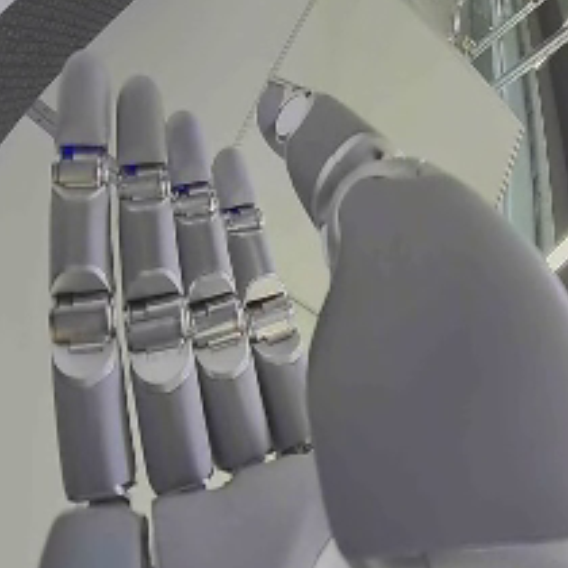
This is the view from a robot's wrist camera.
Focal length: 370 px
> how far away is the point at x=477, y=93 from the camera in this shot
That's 49.7in.
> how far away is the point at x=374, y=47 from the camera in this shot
That's 48.8in.
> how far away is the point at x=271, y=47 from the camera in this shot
That's 48.2in.
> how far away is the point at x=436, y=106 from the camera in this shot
That's 50.2in.
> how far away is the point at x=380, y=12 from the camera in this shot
That's 47.8in.
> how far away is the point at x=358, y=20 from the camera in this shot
That's 48.2in.
